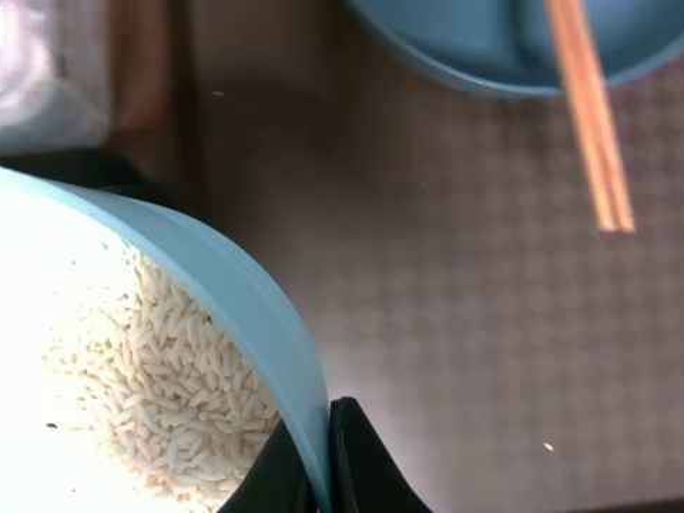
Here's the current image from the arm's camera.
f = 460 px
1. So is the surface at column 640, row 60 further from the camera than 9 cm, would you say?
Yes
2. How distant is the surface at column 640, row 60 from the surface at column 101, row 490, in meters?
0.249 m
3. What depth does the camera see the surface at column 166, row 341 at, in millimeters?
115 mm
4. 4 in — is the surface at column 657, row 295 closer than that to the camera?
No
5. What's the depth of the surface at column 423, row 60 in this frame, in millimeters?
187 mm
